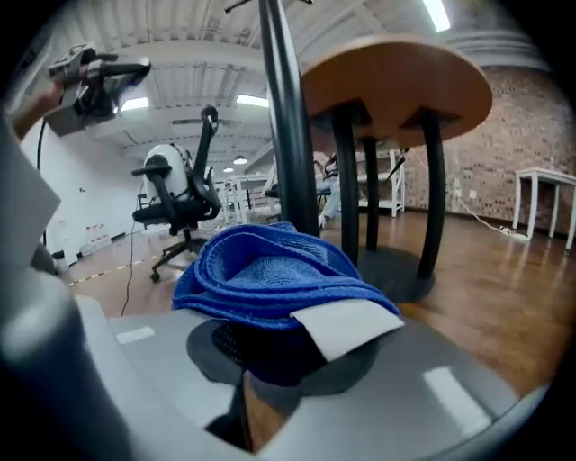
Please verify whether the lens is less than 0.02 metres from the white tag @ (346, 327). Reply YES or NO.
NO
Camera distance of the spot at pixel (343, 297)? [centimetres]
About 6.9 centimetres
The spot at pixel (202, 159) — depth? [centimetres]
About 74.5 centimetres
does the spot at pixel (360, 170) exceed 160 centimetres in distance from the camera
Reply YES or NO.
YES
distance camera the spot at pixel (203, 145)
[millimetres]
About 730 millimetres
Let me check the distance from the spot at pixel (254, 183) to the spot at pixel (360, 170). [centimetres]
About 187.2 centimetres
